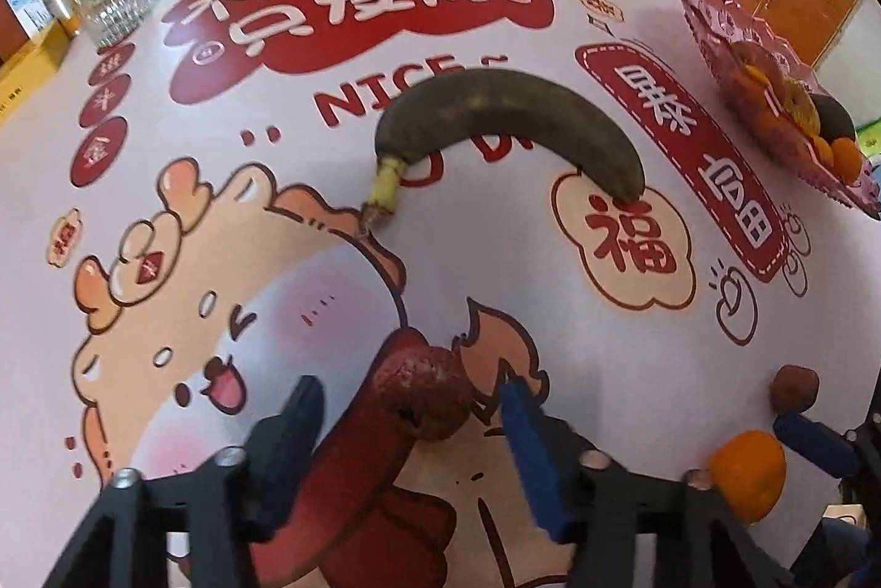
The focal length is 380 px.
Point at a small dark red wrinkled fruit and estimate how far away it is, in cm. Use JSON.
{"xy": [421, 384], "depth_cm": 11.1}
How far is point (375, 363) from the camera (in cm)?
14.1
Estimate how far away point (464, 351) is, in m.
0.143
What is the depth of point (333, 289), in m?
0.151
